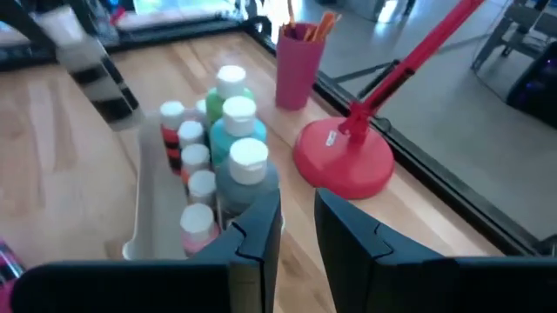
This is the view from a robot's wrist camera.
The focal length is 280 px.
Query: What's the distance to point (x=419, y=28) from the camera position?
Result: About 3074 mm
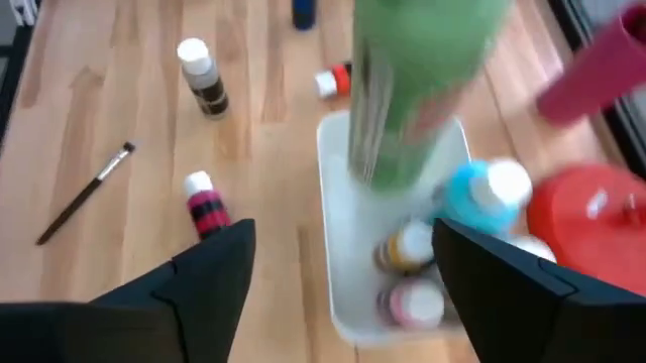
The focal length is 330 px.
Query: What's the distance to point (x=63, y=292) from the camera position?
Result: About 312 mm
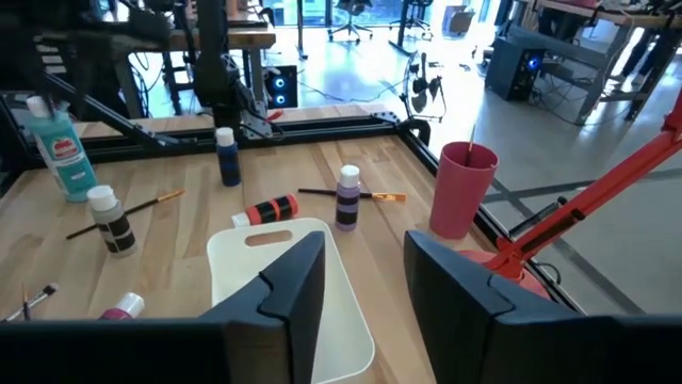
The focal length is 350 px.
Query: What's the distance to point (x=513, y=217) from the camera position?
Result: About 1906 mm
